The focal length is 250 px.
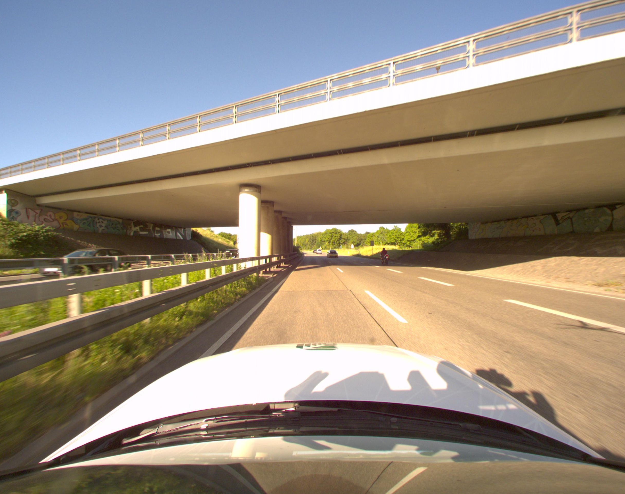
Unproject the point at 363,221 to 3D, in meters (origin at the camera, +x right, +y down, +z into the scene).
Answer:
(6.82, -3.36, 33.68)

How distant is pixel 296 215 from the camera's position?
1131 inches

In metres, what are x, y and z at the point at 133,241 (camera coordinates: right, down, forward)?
(-25.51, -0.82, 35.70)

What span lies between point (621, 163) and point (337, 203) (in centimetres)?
1491

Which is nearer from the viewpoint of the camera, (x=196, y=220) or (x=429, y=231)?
(x=196, y=220)

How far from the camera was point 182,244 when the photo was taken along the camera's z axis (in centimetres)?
4852

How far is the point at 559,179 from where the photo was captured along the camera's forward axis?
12519 mm

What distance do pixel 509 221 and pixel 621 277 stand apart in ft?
61.9

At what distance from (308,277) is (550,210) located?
73.7 feet

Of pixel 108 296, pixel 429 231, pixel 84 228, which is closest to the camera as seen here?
pixel 108 296

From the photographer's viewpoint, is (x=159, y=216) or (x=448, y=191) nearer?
(x=448, y=191)

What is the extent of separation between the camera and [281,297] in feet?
27.1

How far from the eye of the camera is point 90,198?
818 inches

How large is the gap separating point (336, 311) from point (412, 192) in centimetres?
1251

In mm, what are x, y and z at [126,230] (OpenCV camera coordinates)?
(-27353, -2440, 36936)

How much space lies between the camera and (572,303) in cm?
648

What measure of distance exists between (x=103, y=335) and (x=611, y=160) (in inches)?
645

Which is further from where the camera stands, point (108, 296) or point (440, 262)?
point (440, 262)

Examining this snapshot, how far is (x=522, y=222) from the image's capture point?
83.3 feet

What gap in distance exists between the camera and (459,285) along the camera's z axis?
10101 mm

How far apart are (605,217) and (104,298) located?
94.5 feet

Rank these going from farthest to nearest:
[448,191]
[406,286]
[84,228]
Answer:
[84,228], [448,191], [406,286]

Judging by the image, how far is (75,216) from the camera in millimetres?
28930
